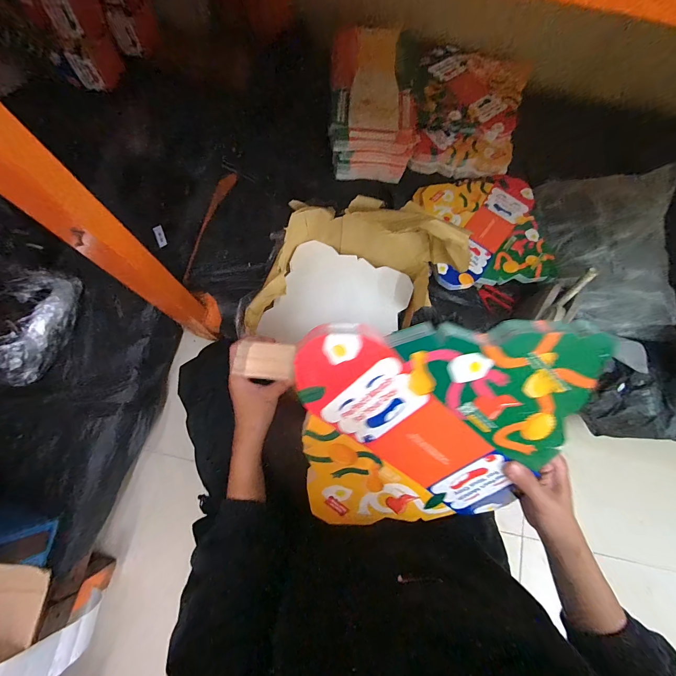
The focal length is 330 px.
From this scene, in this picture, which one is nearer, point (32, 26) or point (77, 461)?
point (77, 461)

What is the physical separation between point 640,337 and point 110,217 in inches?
35.63

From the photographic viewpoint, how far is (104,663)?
0.69 metres

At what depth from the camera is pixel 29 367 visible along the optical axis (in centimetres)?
61.5

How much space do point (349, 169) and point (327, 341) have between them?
25.04 inches

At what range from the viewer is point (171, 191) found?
0.76 meters

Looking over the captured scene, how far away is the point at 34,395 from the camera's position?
65.4 centimetres

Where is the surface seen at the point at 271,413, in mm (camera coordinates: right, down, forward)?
(-83, 94, 406)

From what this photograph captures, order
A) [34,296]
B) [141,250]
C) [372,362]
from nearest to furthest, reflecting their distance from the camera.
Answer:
[372,362] → [141,250] → [34,296]

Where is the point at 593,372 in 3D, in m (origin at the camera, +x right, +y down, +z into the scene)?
(0.518, 0.070, 0.662)

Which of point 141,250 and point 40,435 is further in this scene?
point 40,435

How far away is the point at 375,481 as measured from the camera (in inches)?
13.39

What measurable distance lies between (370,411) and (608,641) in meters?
0.36

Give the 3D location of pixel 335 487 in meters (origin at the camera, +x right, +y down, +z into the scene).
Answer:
(-0.003, 0.161, 0.351)

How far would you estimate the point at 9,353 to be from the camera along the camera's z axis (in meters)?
0.58

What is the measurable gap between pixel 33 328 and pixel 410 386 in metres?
0.71

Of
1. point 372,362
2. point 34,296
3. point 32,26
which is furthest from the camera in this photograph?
point 32,26

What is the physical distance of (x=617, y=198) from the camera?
0.69 m

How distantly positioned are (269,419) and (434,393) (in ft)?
0.70

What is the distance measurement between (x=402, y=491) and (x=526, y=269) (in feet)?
1.79

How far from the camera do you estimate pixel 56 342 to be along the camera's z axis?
64.9 centimetres

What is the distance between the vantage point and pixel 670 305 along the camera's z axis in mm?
596

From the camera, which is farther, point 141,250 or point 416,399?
point 141,250
